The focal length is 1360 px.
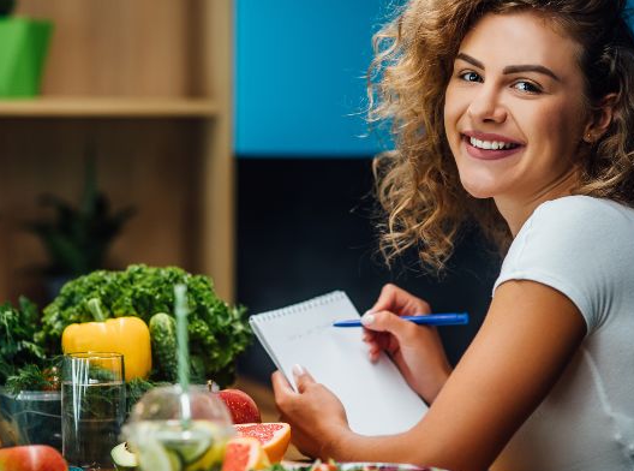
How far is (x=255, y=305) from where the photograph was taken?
3.31 m

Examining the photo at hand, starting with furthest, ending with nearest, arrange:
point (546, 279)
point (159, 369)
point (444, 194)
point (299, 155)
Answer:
point (299, 155) > point (444, 194) > point (159, 369) > point (546, 279)

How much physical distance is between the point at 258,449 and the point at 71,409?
29 cm

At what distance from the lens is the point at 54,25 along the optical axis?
3.11m

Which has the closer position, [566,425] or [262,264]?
[566,425]

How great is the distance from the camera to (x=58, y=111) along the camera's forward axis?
2.84 metres

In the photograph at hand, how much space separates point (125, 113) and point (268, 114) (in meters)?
0.30

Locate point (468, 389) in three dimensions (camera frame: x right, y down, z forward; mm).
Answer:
(157, 159, 1405)

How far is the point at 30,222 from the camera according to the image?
3072mm

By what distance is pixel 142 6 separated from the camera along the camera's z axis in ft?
10.4

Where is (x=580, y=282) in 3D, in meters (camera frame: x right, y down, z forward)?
(0.28, 0.05, 1.45)

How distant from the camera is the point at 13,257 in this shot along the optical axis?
10.3ft

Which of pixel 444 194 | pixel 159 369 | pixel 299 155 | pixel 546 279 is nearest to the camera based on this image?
pixel 546 279

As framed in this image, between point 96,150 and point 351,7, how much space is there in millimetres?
723

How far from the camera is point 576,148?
1.73 meters

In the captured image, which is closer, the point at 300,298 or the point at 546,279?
the point at 546,279

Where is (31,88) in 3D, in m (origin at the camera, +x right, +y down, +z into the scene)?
(-0.60, -0.31, 2.89)

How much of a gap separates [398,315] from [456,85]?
35cm

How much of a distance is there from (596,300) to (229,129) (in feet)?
5.03

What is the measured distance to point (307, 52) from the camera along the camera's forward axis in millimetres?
2857

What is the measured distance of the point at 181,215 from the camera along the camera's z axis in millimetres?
3226

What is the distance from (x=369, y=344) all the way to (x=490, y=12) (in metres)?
0.46

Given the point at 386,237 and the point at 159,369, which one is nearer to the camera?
the point at 159,369
